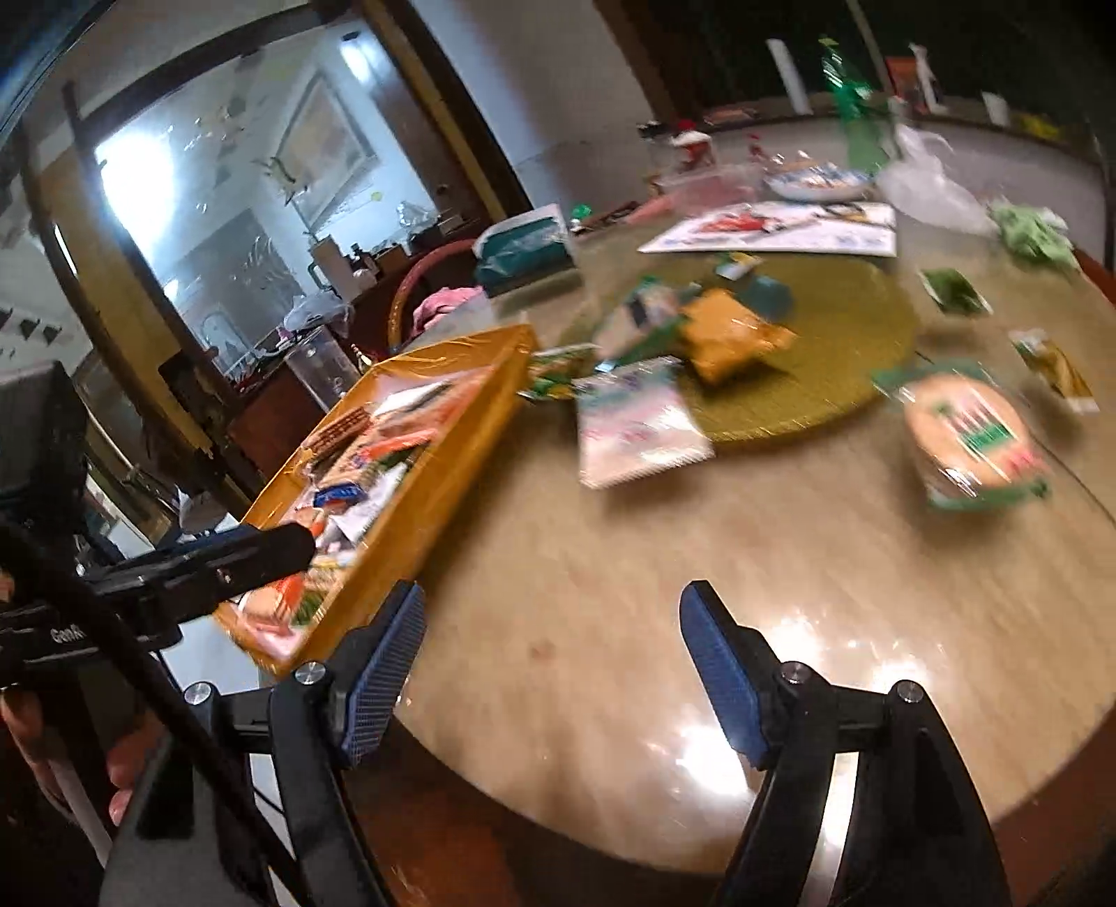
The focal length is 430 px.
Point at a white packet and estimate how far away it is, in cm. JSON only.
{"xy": [635, 426], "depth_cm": 22.8}
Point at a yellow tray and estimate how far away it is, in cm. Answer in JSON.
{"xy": [447, 447], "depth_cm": 25.7}
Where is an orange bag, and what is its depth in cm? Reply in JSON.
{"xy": [733, 335], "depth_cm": 24.2}
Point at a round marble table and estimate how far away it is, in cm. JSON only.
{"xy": [768, 552], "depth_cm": 19.1}
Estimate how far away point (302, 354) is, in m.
0.522
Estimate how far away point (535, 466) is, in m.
0.321
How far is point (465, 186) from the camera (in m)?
1.456
